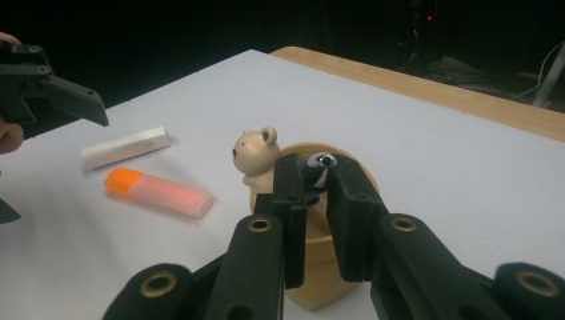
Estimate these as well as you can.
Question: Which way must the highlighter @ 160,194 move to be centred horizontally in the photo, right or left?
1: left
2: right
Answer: 2

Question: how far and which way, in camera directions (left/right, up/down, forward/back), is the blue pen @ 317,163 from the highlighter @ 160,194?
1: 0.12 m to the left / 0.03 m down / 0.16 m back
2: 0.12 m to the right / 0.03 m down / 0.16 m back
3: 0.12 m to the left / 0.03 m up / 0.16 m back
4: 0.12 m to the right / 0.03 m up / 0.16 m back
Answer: 4

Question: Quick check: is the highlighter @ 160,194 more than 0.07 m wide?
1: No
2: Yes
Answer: 1

